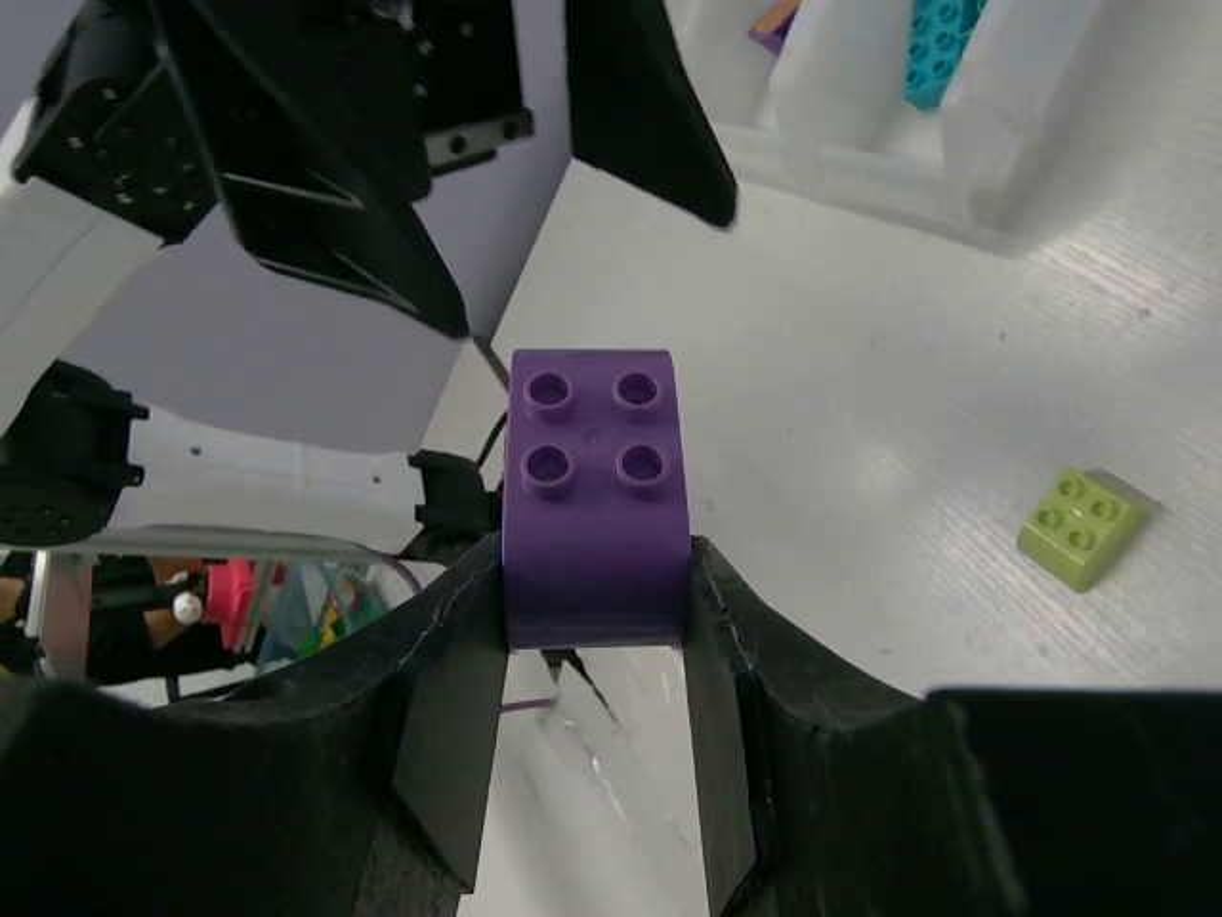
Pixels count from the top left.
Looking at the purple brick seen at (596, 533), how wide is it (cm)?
3.2

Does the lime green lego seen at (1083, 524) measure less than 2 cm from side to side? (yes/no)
No.

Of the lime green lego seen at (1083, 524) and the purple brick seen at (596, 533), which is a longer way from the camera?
lime green lego

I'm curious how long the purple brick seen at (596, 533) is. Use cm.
5.7

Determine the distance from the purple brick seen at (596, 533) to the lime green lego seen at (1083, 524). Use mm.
284

